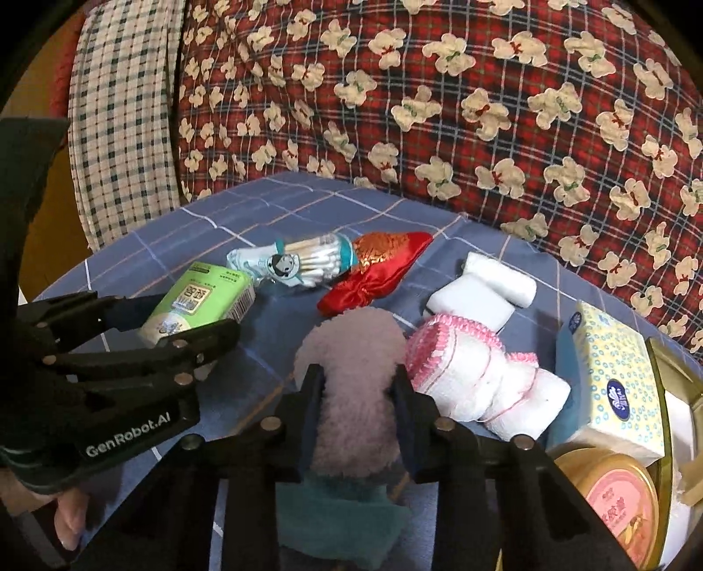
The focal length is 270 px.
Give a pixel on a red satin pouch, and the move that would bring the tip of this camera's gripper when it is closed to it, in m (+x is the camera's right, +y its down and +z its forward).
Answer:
[374,272], offset (0.014, -0.059, 0.077)

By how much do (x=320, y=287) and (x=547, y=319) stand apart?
23.2 centimetres

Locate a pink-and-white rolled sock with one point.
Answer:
[478, 377]

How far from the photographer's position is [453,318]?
160 mm

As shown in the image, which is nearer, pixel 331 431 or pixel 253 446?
pixel 253 446

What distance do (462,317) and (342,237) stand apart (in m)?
0.107

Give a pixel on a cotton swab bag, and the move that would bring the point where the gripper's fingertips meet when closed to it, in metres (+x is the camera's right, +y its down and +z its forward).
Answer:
(298, 259), offset (-0.040, -0.066, 0.055)

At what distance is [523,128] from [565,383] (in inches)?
12.78

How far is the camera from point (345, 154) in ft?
1.456

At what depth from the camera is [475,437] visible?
6.8cm

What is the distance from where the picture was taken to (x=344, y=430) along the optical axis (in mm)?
95

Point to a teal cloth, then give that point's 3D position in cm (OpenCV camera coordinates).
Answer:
(343, 518), at (-0.5, 9.5, 9.1)

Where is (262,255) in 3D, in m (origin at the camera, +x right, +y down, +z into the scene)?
(-0.068, -0.035, 0.188)

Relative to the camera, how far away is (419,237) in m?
0.231

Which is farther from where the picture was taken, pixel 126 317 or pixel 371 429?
pixel 126 317

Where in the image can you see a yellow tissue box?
[615, 377]

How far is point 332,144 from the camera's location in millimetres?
443

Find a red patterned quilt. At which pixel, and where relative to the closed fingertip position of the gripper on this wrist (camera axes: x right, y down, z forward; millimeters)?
[439, 88], offset (116, -334, 144)

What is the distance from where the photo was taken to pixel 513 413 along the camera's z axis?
0.120 meters

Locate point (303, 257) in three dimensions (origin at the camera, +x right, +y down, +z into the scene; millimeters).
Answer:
(-36, -32, 187)

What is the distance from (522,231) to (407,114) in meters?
0.249

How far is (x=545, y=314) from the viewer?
0.235 m

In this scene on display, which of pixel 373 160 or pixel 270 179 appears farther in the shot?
pixel 270 179
